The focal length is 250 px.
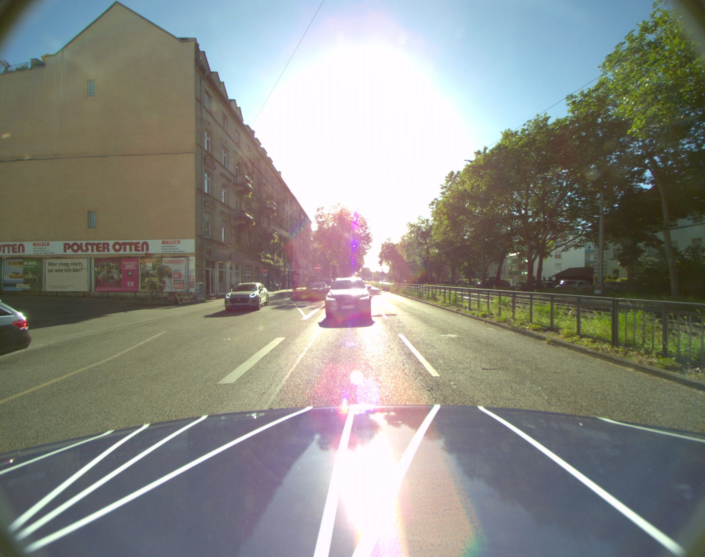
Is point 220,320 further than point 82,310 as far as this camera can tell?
No

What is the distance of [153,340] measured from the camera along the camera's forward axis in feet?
25.0

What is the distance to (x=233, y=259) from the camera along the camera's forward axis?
23.5 m

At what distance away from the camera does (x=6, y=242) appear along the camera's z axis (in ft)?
64.9

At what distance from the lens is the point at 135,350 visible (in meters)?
6.58

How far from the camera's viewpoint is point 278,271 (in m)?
38.8

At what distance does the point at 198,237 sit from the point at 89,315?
8237mm

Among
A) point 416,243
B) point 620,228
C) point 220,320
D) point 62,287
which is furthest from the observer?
point 416,243

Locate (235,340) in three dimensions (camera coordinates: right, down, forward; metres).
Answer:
(-3.51, 1.74, 7.34)

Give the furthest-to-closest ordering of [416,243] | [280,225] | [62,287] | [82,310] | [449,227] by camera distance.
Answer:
[416,243] → [280,225] → [449,227] → [62,287] → [82,310]

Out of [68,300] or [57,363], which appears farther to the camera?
[68,300]

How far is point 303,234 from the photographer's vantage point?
5685 cm

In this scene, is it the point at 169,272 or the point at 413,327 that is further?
the point at 169,272

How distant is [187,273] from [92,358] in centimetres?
1378

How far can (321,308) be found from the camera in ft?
48.0

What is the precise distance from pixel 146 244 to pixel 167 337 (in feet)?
49.0

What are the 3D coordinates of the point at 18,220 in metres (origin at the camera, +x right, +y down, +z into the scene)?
(-26.60, -4.80, 19.62)

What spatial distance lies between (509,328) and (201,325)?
35.8 ft

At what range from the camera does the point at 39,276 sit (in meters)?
19.3

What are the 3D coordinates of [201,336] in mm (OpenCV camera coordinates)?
(-4973, 1781, 8068)

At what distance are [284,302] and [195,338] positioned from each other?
1146 cm

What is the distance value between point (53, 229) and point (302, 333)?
82.6ft

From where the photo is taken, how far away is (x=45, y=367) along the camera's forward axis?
5.48m
